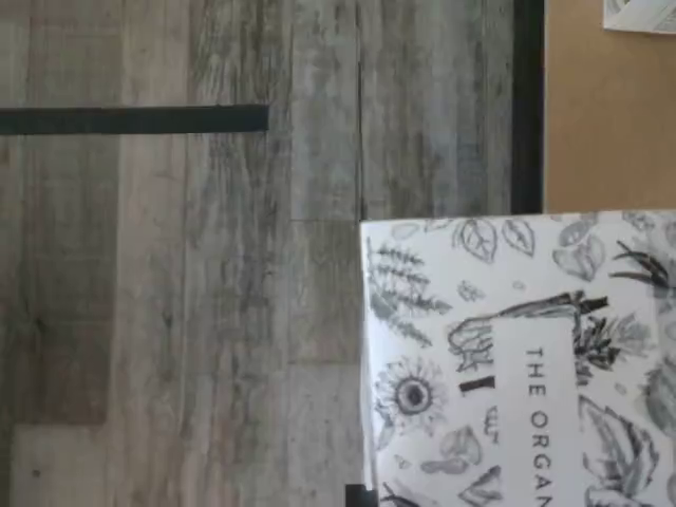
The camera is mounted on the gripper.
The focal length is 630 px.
Find the depth of the point at 389,113. Use centimeters. 44.1
Say whether the point at 114,255 is located less than 60 centimetres from the camera that shot this. Yes
How far is the point at 397,189 from the point at 391,164? Use centimeters. 1.8
distance camera the point at 615,41
Use centimeters. 36.6
Which is further into the scene, the point at 595,53 or the point at 164,157? point at 164,157
